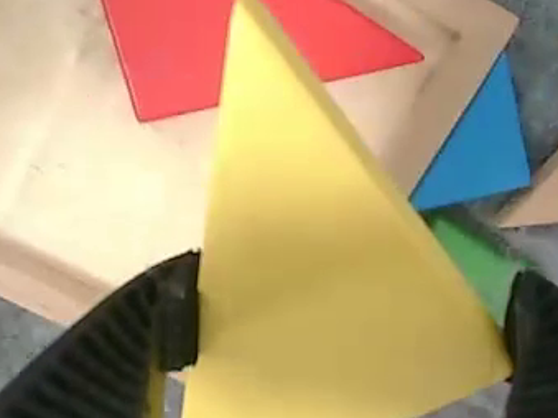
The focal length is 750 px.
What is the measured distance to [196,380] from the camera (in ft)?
0.404

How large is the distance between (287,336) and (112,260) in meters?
0.092

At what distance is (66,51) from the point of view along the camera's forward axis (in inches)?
7.07

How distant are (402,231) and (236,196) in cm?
2.4

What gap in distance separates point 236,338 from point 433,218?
89 millimetres

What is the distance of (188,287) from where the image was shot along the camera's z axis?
0.378 ft

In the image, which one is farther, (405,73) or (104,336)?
(405,73)

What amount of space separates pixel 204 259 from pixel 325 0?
3.05 inches

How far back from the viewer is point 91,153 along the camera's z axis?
18.8 centimetres

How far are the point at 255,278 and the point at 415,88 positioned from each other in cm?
8.3

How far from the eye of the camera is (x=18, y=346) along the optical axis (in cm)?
20.6

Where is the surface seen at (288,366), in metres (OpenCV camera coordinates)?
(0.002, 0.024, 0.119)

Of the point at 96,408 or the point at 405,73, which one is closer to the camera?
the point at 96,408

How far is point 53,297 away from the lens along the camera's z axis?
191 millimetres

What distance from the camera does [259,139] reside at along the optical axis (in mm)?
104

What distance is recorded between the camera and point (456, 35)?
0.168 m

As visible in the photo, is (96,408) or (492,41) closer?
(96,408)

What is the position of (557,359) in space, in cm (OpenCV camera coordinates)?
(3.7, 2.0, 10.2)

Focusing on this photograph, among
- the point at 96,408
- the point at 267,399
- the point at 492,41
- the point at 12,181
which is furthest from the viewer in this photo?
the point at 12,181

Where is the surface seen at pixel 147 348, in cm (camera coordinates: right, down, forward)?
(-1.8, 1.9, 10.3)

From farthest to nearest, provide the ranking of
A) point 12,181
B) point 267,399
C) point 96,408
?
point 12,181, point 267,399, point 96,408

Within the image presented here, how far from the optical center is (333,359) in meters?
0.117
